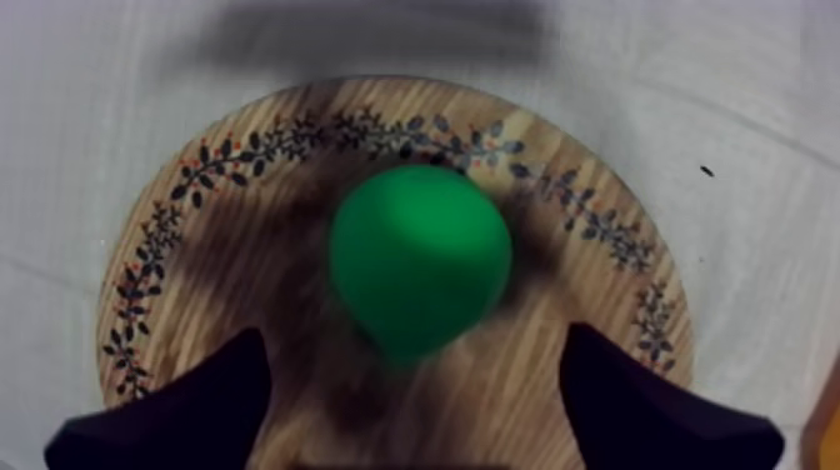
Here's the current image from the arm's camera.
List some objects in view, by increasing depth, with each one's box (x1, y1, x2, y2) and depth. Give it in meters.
green ball: [329, 166, 512, 364], 0.149 m
round wooden board: [98, 78, 692, 470], 0.200 m

